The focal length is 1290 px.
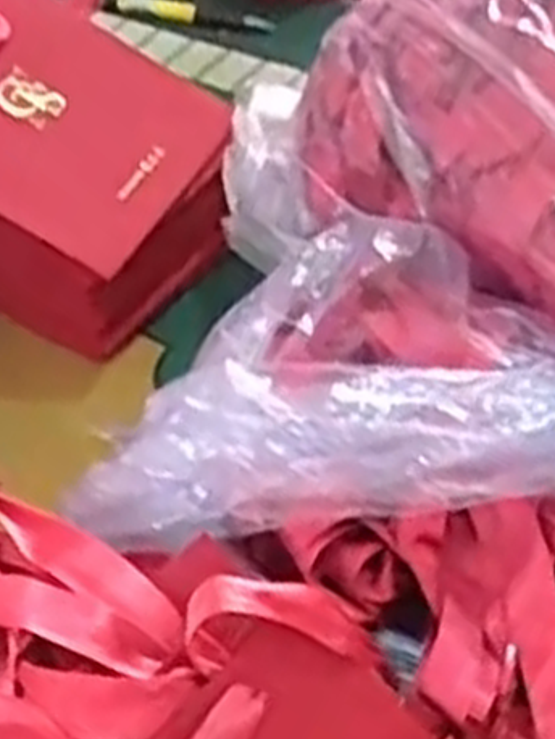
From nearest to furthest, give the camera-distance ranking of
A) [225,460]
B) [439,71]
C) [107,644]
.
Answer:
[107,644]
[225,460]
[439,71]

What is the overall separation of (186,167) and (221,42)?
0.741ft

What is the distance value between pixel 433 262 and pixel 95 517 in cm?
18.2

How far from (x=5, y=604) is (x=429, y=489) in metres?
0.158

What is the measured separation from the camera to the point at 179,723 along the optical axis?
38.8 centimetres

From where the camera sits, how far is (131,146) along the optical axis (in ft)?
2.273

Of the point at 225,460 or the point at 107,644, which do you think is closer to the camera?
the point at 107,644

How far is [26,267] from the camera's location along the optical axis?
0.657m

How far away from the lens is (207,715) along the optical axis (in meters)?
0.393

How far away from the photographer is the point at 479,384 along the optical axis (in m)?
0.490

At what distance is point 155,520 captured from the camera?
0.479m

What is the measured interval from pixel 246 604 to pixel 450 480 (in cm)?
10.6

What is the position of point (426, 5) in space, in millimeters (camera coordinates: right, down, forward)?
(71, -169, 636)

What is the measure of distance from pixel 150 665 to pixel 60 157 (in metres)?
0.330

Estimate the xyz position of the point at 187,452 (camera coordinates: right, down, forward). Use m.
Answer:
(-0.033, 0.031, 0.475)

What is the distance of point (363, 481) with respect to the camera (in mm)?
475

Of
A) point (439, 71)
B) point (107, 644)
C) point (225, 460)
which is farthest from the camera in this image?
point (439, 71)

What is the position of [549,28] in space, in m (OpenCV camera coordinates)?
(0.120, -0.148, 0.587)

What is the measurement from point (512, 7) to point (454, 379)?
20.1 centimetres

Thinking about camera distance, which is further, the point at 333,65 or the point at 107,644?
the point at 333,65

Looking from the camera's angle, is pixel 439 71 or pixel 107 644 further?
pixel 439 71

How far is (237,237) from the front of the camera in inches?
26.69

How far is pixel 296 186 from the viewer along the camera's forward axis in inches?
26.15
